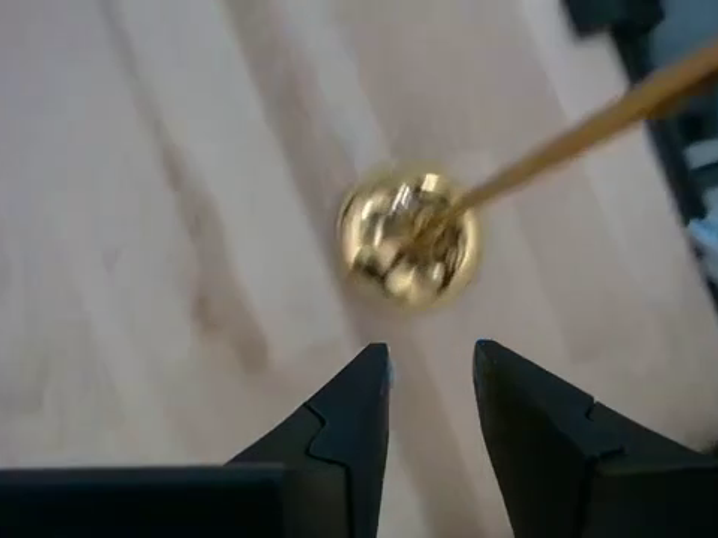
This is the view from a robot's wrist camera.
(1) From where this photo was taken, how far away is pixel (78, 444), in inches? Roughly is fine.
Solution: 7
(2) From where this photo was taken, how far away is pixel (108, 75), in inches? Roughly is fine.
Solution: 8
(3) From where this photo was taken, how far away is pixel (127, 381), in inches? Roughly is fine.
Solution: 7
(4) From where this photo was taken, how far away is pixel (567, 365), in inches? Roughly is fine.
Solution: 9
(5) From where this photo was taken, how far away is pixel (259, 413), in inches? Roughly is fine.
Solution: 8
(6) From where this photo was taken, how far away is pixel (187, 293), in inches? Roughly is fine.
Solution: 8
